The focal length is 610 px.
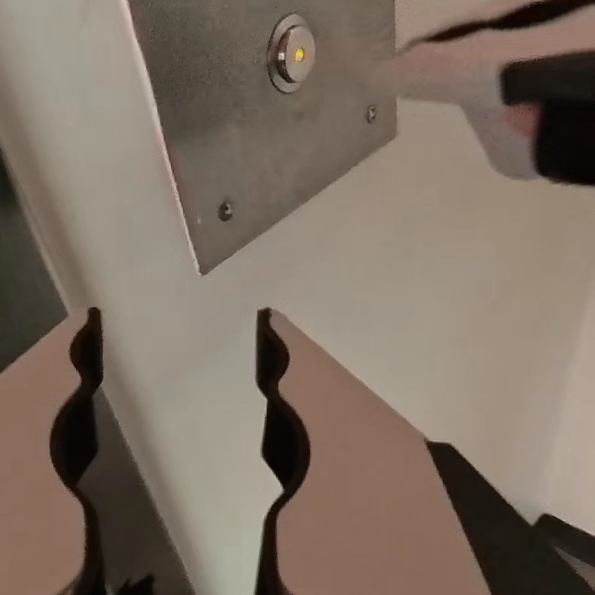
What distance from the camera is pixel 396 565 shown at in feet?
0.244

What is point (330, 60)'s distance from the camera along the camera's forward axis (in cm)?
36.2

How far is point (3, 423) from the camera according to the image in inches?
3.44

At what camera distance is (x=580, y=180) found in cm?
25.2

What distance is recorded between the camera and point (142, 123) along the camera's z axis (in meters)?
0.276

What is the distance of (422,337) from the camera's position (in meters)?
0.571

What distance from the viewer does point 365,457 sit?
3.62 inches

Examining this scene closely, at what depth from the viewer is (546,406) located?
38.84 inches

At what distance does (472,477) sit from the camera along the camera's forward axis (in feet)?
0.301
